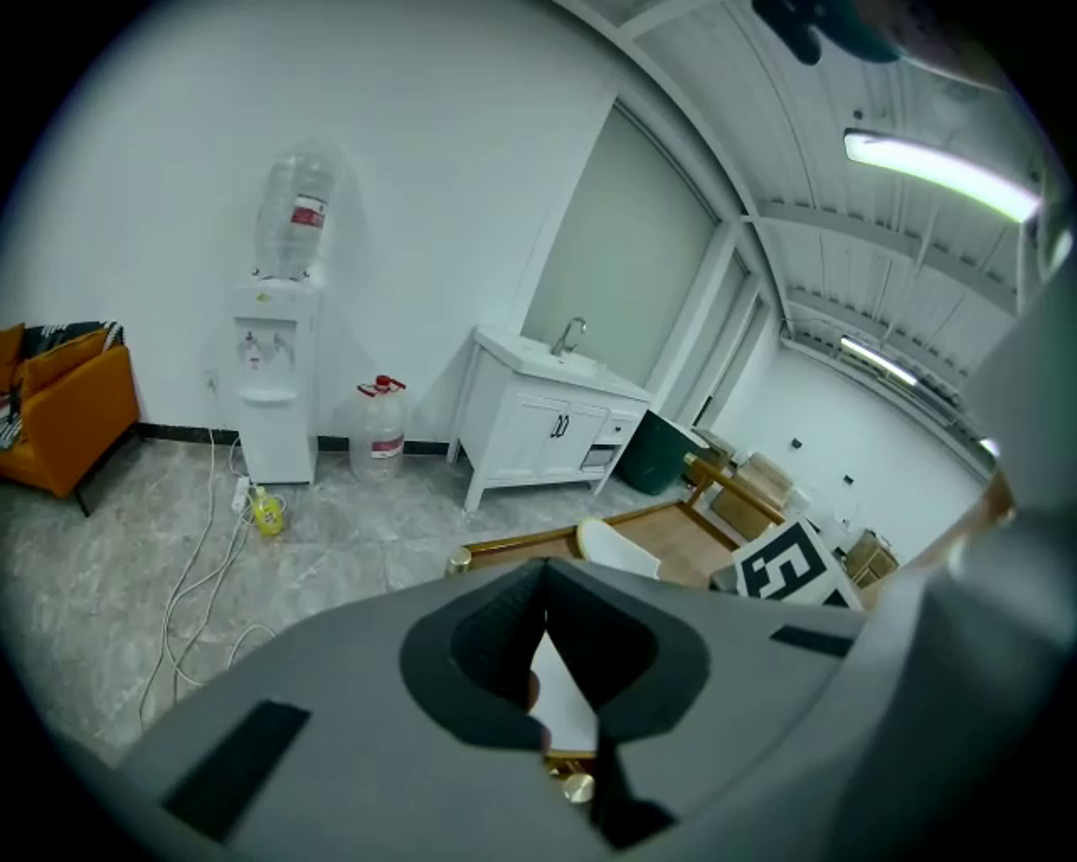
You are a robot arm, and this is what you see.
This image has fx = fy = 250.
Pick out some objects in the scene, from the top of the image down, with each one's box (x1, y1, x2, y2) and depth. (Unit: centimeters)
white sink cabinet: [448, 327, 651, 512], 106.4 cm
white plastic object: [350, 375, 407, 482], 104.8 cm
dark green trash bin: [616, 411, 703, 495], 186.4 cm
white plastic object: [577, 519, 660, 579], 38.1 cm

